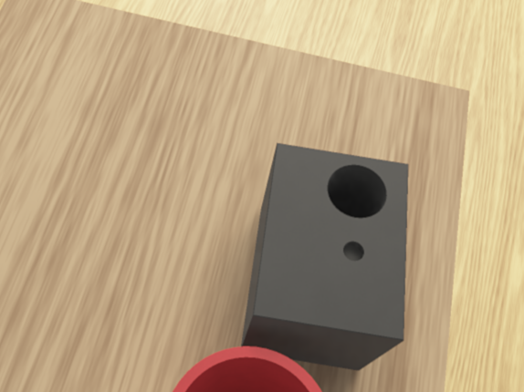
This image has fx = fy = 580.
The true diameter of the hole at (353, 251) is 1.0cm.
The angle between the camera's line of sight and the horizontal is 63 deg.
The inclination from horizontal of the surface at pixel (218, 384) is 81 deg.
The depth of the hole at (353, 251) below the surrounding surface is 0.5cm.
